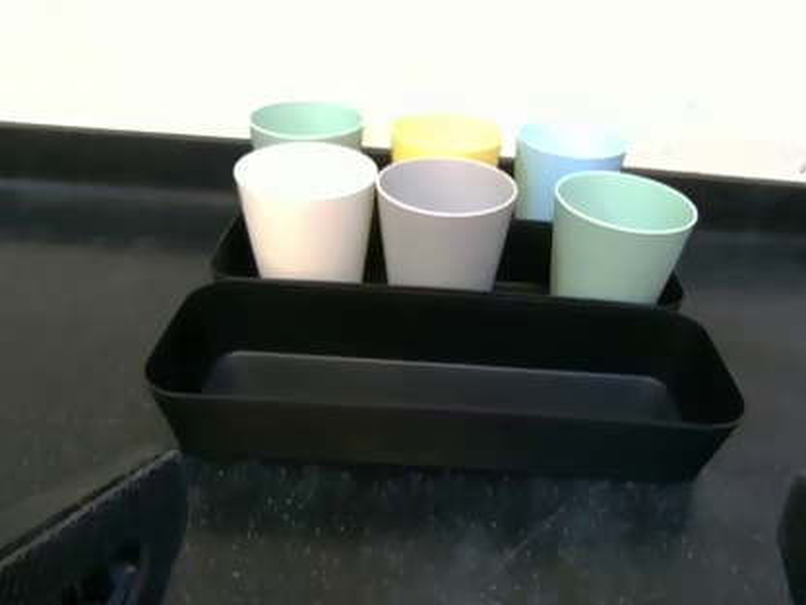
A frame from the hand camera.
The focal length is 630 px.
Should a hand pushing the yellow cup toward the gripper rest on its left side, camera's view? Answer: yes
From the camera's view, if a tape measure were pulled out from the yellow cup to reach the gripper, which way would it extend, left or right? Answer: right
